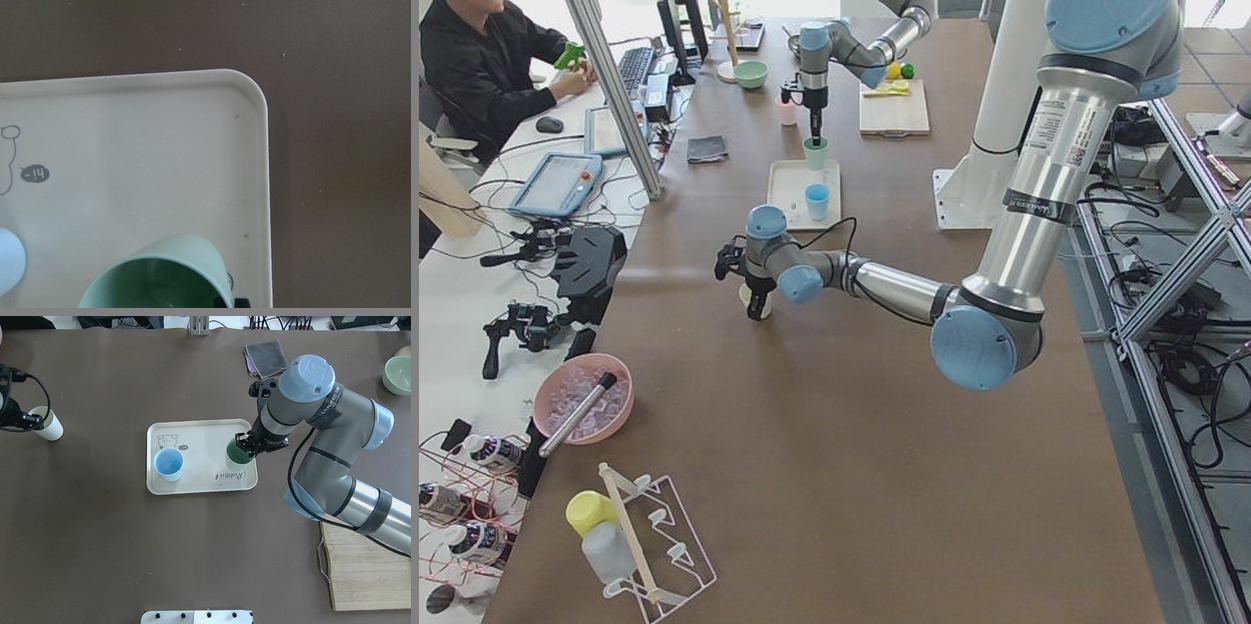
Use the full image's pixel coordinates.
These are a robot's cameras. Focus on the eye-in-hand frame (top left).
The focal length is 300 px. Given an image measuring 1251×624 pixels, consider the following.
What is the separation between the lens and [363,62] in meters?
0.227

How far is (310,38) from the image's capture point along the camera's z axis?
0.763 ft

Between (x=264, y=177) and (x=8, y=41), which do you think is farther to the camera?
(x=8, y=41)

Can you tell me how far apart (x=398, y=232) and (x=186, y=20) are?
0.235m

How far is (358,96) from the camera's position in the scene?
22.7cm

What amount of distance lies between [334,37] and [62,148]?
243 millimetres

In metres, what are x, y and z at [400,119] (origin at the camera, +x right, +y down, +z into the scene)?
(0.146, -0.026, 0.222)

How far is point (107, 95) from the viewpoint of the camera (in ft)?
0.835

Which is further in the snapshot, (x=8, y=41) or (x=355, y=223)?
(x=8, y=41)

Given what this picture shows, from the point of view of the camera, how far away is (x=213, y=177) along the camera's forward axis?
0.790ft

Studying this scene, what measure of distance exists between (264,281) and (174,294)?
0.233ft

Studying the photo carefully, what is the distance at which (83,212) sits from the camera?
25.6 centimetres

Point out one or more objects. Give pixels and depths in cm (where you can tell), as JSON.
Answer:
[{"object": "tray", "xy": [161, 128], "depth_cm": 24.8}, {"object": "cup", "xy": [161, 276]}]

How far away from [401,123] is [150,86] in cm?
19.8

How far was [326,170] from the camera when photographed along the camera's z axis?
0.753 feet

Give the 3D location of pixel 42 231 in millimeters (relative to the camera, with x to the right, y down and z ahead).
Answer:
(-144, 70, 262)

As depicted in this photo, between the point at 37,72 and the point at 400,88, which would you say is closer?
the point at 400,88

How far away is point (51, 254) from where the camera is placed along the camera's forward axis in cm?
26.0
